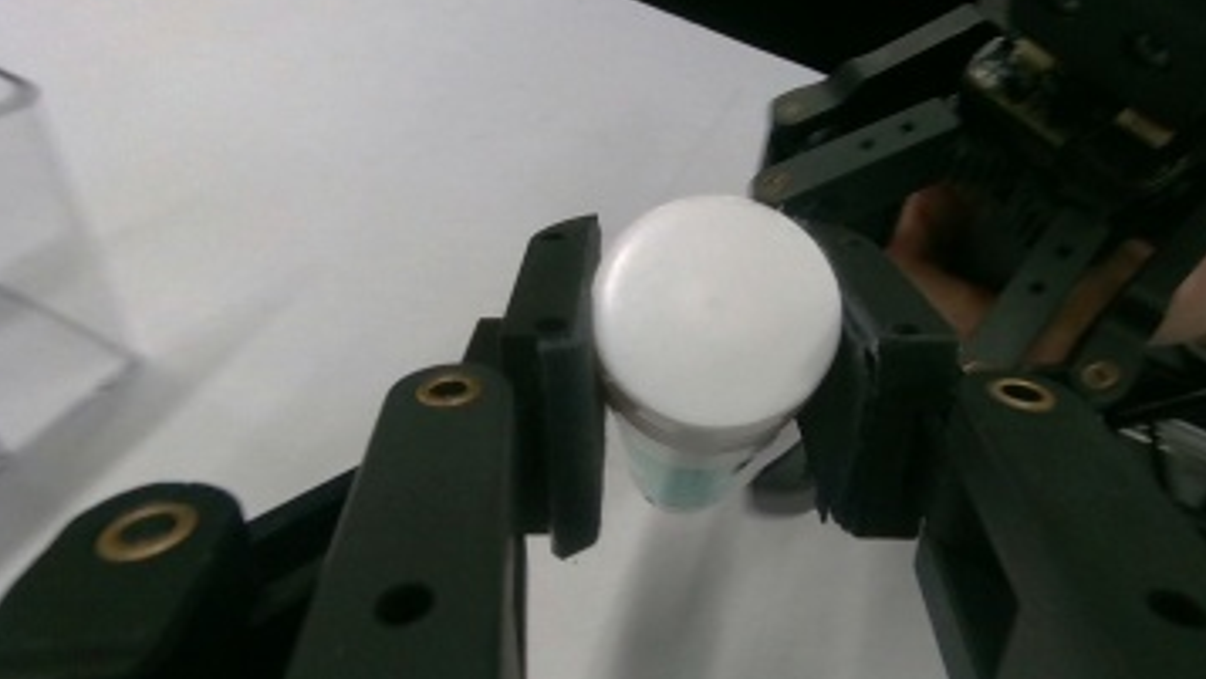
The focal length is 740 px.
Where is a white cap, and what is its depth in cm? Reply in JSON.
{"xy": [717, 292], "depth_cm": 9.4}
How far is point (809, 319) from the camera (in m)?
0.09
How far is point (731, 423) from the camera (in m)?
0.09
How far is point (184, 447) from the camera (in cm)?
19.6
